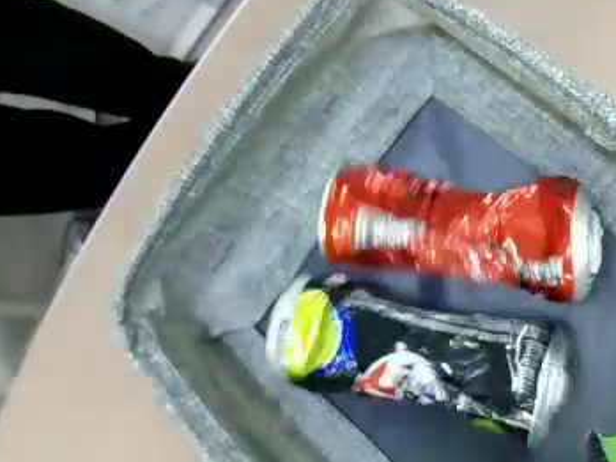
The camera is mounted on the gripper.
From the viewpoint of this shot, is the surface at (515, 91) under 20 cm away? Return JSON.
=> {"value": false}
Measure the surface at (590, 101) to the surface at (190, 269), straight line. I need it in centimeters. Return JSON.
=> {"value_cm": 21.8}
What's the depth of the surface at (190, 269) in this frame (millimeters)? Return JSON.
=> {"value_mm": 341}
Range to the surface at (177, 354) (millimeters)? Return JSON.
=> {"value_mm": 312}
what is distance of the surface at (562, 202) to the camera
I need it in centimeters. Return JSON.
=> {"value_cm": 24.9}
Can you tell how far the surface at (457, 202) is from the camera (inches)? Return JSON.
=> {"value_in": 10.8}
